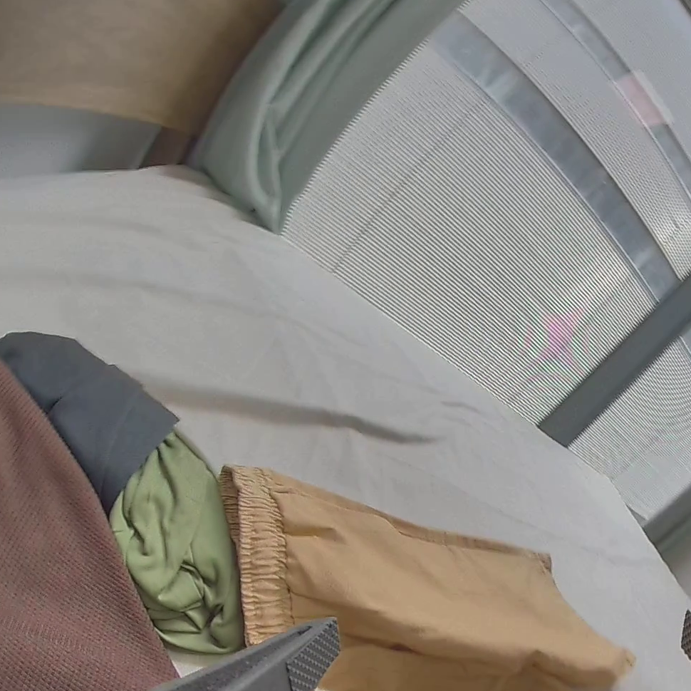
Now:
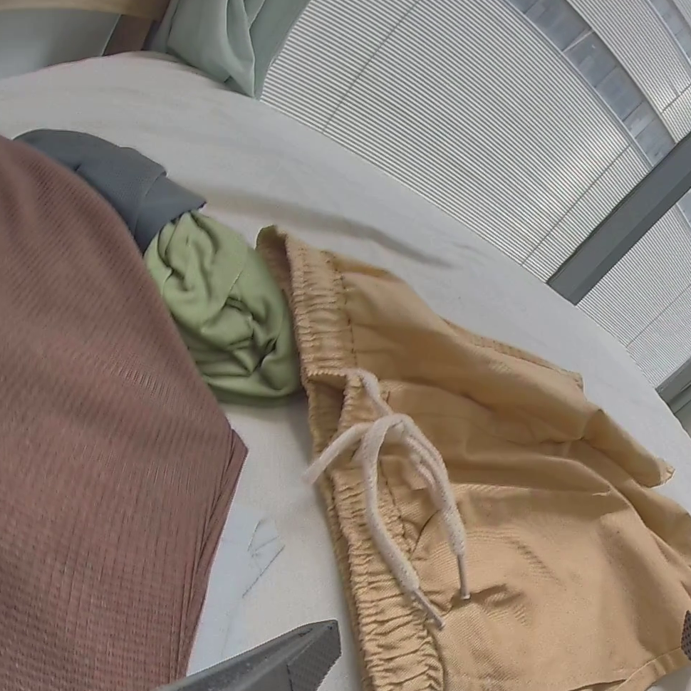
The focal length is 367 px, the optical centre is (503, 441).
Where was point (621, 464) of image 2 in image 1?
[565, 680]
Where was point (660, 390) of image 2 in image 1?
[650, 528]
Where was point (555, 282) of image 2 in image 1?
[550, 422]
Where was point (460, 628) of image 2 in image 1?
out of view
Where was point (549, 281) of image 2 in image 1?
[544, 422]
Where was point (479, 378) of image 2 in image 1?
[408, 639]
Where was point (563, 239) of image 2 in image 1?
[557, 384]
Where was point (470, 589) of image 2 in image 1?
out of view
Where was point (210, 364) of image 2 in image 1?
[166, 621]
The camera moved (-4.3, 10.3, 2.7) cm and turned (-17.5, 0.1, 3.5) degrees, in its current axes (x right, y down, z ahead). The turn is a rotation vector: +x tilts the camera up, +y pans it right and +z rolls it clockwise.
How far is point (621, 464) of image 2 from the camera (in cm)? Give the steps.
In image 1: (565, 680)
Lens distortion: too large to triangulate
Depth by eye ≈ 35.7 cm
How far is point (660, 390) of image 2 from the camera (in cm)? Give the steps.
In image 1: (650, 528)
Lens distortion: too large to triangulate
Depth by eye ≈ 190.9 cm
